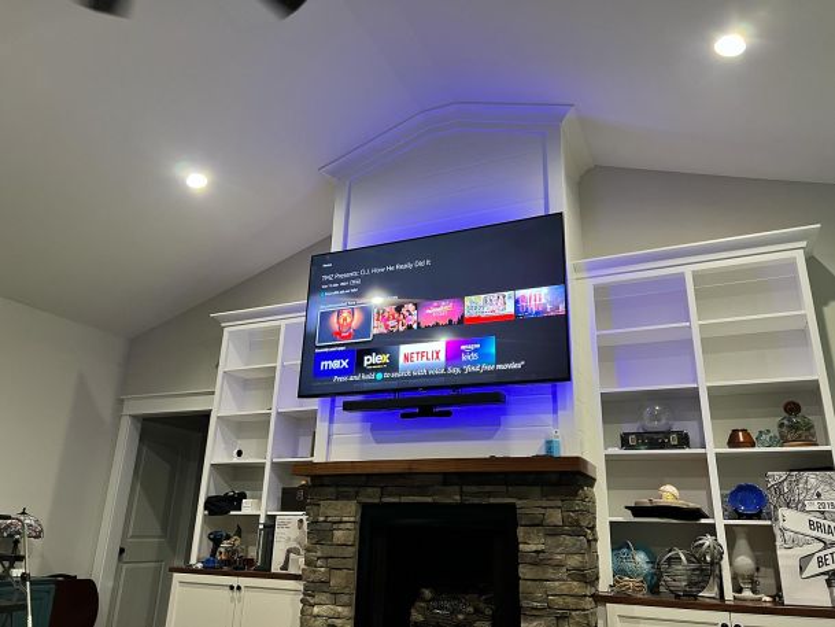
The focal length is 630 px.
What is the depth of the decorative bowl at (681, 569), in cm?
309.8
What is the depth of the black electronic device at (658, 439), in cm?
348.2
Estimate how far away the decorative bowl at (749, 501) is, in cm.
328.3
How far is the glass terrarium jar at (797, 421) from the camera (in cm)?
320.9
